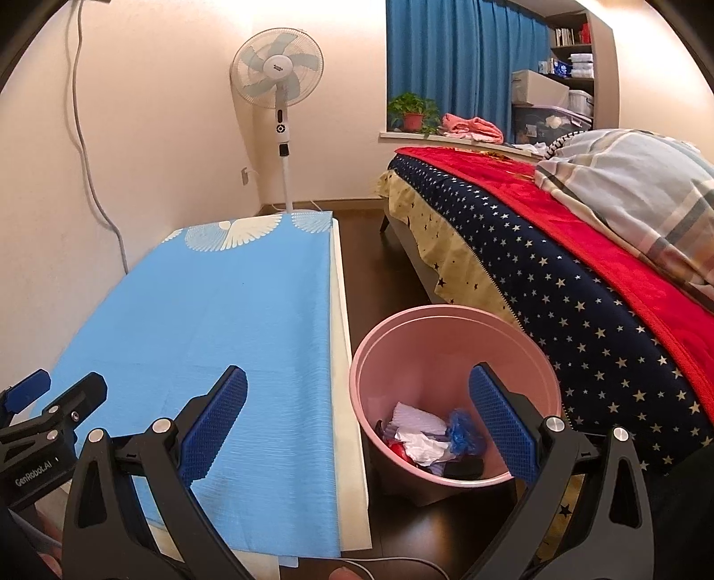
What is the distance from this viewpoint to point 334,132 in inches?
54.68

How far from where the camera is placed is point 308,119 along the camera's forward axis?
4.332ft

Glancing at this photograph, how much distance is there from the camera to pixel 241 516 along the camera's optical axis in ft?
0.487

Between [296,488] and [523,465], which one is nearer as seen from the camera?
[523,465]

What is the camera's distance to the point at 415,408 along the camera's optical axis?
45.9 centimetres

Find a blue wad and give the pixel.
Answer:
(462, 431)

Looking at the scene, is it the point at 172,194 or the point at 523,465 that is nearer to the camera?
the point at 523,465

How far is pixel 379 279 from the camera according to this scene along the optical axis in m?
1.087

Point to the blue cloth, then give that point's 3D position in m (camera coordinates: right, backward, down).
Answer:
[214, 326], at (-0.193, -0.338, 0.045)

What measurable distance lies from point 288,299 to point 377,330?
0.138 m

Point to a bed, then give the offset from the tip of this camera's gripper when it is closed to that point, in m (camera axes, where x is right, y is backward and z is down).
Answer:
(580, 277), offset (0.246, -0.098, -0.054)

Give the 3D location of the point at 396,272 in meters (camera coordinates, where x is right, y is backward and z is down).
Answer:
(0.166, -1.129, -0.088)

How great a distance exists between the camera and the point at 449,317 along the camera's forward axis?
37.2 cm

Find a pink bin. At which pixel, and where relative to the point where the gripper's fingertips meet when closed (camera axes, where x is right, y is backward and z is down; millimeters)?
(451, 339), offset (137, -250, 31)

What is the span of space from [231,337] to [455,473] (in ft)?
1.273

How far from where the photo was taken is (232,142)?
1.041m

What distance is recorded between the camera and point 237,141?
1.101 m

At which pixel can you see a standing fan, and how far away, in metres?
(279, 89), 1.015 metres

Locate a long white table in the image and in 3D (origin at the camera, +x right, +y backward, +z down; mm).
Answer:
[350, 428], at (-5, -226, 122)

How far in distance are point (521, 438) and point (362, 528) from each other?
16.3cm

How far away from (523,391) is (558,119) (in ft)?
7.332

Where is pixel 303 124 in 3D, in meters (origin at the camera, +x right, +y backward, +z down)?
(-0.303, -1.335, -0.964)
